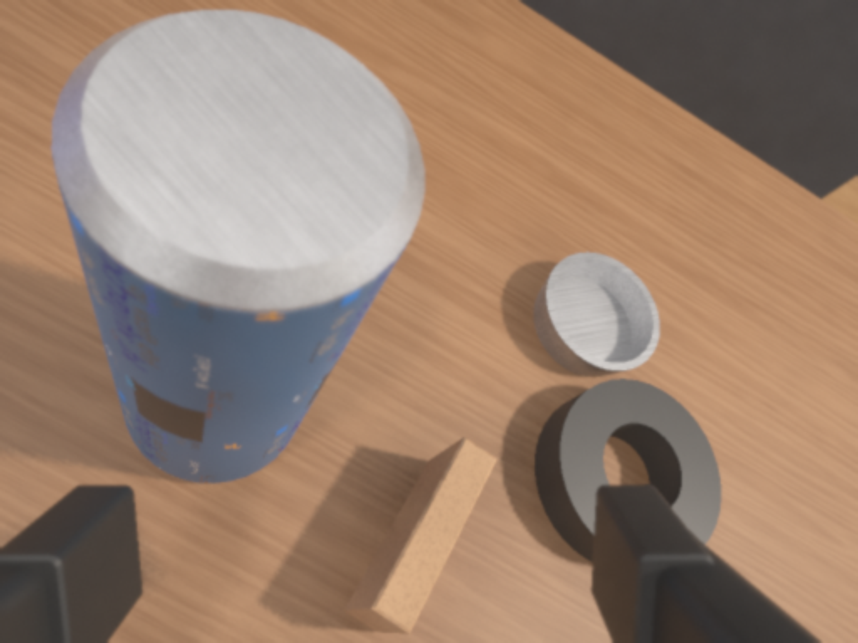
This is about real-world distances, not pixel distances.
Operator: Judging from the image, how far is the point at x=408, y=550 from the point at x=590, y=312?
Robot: 13.4 cm
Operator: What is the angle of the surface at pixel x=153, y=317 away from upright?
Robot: 0 deg
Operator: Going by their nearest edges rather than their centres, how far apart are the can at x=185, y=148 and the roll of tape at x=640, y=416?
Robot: 8.6 cm
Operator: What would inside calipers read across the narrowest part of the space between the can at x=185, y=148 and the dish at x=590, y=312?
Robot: 9.4 cm
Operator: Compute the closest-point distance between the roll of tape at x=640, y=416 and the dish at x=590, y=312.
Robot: 0.4 cm
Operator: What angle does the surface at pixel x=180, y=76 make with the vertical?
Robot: 90 deg
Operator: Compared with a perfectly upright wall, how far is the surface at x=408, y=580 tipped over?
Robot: 90 deg
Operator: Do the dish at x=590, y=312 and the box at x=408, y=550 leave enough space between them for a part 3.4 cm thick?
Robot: yes
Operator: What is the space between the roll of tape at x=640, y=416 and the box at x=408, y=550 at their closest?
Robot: 3.0 cm
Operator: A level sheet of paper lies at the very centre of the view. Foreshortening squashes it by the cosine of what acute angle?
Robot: 31 deg
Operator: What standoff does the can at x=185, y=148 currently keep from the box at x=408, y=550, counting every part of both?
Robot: 4.2 cm
